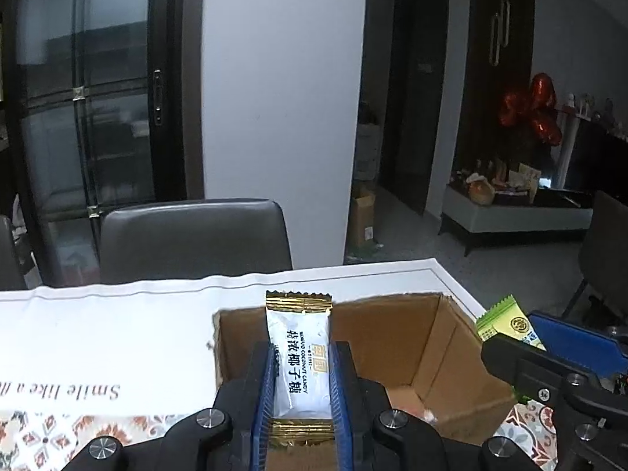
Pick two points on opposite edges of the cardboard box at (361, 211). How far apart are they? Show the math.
Physical size ≈ 29.3 cm
Edge pixels: (360, 248), (362, 184)
Apparent size = sqrt((362 - 360)^2 + (248 - 184)^2) = 64 px
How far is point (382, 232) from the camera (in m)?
2.531
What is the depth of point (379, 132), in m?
3.339
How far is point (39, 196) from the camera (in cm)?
121.8
